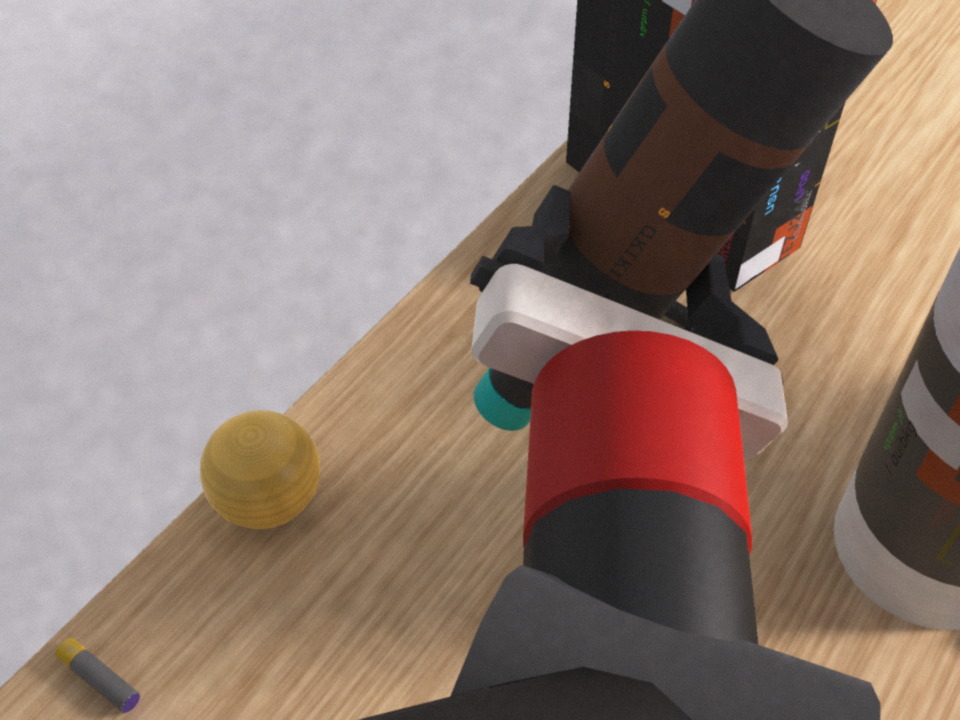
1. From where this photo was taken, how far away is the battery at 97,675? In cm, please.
The battery at 97,675 sits about 47.6 cm away.
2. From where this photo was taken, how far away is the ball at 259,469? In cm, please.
The ball at 259,469 sits about 49.5 cm away.
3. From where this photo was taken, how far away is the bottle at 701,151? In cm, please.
The bottle at 701,151 sits about 35.9 cm away.
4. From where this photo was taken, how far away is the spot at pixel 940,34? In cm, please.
The spot at pixel 940,34 sits about 79.3 cm away.
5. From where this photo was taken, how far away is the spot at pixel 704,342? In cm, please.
The spot at pixel 704,342 sits about 38.0 cm away.
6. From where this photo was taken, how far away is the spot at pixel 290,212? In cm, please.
The spot at pixel 290,212 sits about 178.8 cm away.
